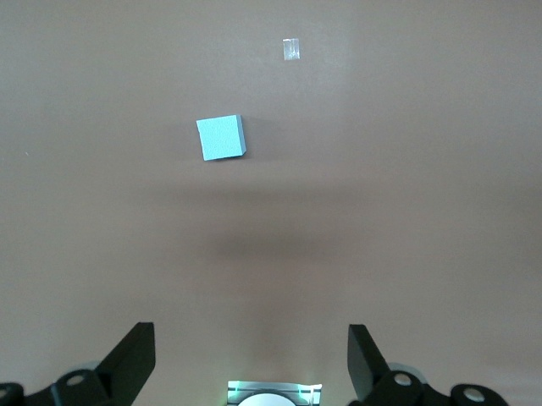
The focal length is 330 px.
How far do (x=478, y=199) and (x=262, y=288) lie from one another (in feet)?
1.376

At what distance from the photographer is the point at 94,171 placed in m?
0.562

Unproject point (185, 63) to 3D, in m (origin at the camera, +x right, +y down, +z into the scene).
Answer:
(-0.139, -0.224, 0.512)

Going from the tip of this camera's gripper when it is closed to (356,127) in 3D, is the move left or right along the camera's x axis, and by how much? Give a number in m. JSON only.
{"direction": "right", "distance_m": 0.147}

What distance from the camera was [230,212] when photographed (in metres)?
0.582

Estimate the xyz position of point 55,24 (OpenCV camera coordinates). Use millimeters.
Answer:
(-333, -278, 497)

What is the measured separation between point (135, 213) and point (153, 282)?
0.138 metres

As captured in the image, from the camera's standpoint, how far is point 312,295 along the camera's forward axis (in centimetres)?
62.8

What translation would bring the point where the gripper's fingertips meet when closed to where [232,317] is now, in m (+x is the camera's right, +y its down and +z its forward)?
(-0.071, 0.156, 0.480)

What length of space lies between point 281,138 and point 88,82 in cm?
32.2

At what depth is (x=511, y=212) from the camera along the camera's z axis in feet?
1.897

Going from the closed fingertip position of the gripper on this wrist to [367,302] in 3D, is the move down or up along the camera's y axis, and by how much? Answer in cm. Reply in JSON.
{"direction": "down", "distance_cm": 12.3}

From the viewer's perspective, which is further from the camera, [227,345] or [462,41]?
[227,345]

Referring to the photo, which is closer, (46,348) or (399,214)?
(399,214)

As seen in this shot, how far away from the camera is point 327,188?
1.863 ft

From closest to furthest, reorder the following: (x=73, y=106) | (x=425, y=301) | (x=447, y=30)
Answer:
(x=447, y=30) < (x=73, y=106) < (x=425, y=301)

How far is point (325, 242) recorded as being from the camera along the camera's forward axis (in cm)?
59.7

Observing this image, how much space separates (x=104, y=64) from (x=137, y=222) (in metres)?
0.264

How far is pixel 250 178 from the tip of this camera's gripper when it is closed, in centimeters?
41.6

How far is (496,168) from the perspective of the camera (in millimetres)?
556

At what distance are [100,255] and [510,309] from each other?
2.600 ft

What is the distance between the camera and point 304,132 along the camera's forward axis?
54.1cm

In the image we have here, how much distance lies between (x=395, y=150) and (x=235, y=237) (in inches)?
12.46

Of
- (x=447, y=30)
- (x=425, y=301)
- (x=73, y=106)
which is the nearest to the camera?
(x=447, y=30)

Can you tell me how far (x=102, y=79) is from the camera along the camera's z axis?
51.9cm

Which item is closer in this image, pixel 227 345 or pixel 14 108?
pixel 14 108

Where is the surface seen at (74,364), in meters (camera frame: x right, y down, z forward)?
(-0.418, 0.332, 0.681)
